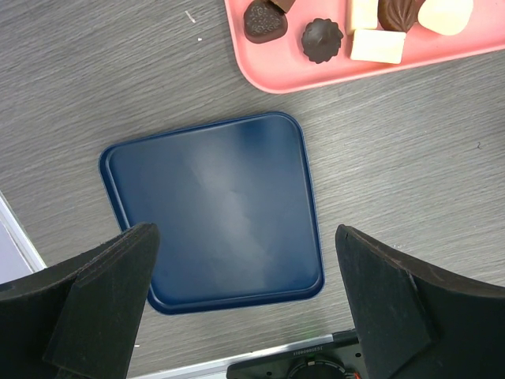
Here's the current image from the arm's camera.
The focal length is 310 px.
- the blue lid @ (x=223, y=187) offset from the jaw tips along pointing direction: 10.5 centimetres
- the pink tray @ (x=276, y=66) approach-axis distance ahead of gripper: 15.3 centimetres
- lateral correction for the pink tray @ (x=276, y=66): right
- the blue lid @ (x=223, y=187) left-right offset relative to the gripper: 2.3 centimetres to the left
